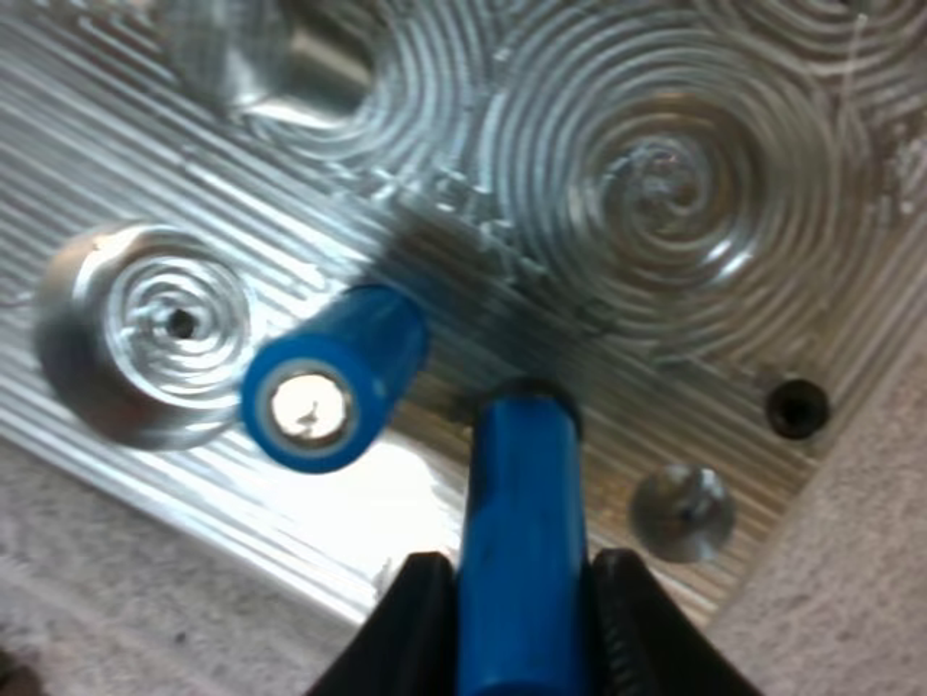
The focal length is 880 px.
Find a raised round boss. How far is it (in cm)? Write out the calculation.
Position in the image: (152, 332)
Opposite edges: (141, 224), (141, 450)
Span in pixels = 450 - 224 = 226 px
Real span ~ 4.1 cm
Depth = focal length * real span / span in pixels = 880 * 4.1 / 226 = 16.0 cm
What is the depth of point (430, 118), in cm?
14.4
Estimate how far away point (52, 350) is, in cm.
15.7
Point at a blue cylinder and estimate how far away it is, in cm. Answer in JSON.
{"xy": [523, 521], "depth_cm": 11.1}
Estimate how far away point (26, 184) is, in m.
0.151
